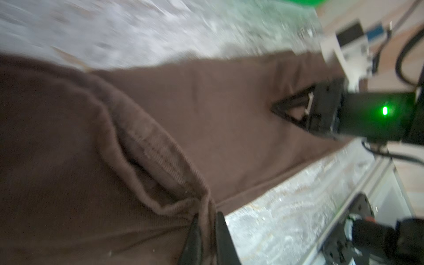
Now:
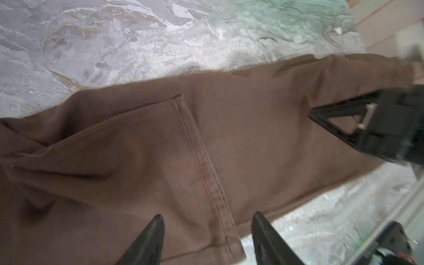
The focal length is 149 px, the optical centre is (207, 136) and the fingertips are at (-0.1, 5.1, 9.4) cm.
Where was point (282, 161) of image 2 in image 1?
[270, 139]
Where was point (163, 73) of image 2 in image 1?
[163, 57]
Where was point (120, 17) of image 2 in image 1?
[121, 2]
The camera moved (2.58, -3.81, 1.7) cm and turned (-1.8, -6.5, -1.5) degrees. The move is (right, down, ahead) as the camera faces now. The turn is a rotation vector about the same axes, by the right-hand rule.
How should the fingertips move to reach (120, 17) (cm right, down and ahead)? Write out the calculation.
Match in image 1: (121, 2)
Lens distortion: small
With the camera's turn undone = (121, 2) rotated by (1.8, 6.5, 1.5) degrees = (144, -1)
Shift in x = 144 − 120 = 24 px
Pixels from centre = 144 − 207 = -63 px
Depth = (focal length × move right − pixels from centre × move ahead) / shift = (149 × 2.58 − (-63) × 1.7) / 24 = (384.42 − (-107.1)) / 24 = 491.52 / 24 = 20.5 cm
Right of the camera ≈ -12.0 cm
Down from the camera ≈ -15.4 cm
Offset = (right, down, depth) − fingertips = (-12.0, -15.4, 20.5) − (-0.1, 5.1, 9.4) = (-11.9, -20.5, 11.1) cm
Would the fingertips close on that exact spot? no
